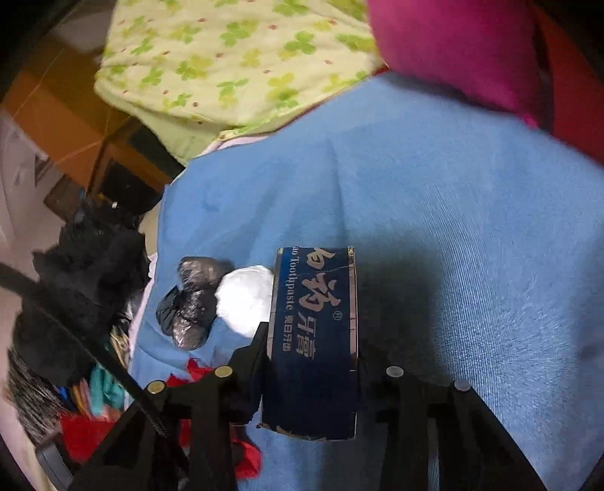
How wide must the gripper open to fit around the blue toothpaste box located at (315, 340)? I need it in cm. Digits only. 3.9
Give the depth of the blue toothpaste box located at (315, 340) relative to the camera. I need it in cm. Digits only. 9.3
